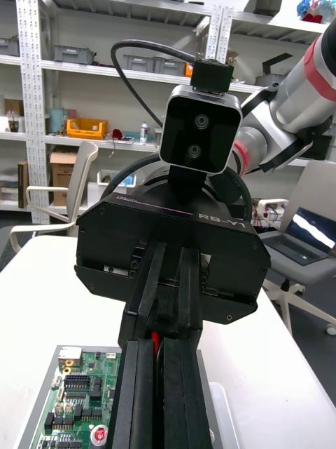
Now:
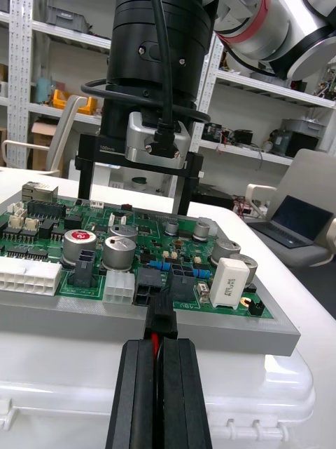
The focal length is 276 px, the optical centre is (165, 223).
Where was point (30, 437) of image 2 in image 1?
out of view
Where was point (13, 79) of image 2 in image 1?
[29, 116]
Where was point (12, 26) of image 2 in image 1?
[24, 68]
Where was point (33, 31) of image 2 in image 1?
[43, 69]
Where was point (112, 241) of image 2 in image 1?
hidden
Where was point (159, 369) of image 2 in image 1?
on the gripper
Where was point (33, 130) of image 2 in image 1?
[51, 161]
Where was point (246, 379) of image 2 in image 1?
out of view
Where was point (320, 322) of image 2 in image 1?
[309, 393]
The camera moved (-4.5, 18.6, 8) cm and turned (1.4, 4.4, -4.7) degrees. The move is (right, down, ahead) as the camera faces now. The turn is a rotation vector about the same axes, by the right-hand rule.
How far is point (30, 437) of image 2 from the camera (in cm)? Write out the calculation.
Match in image 1: out of view, so can't triangulate
Depth: about 15.3 cm
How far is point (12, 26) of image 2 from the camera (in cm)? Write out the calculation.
Match in image 1: (24, 68)
Lens distortion: small
With the camera's turn undone = (24, 68) rotated by (-1.4, -4.4, 4.7) degrees = (12, 58)
Parallax in y = 58 - 26 = 32 px
Pixels from centre = 58 - 223 = -165 px
Depth = (focal length * move down - pixels from centre * move ahead) / parallax = (276 * 18.6 - (-165) * 8) / 32 = (5133.6 - (-1320)) / 32 = 6453.6 / 32 = 201.7 cm
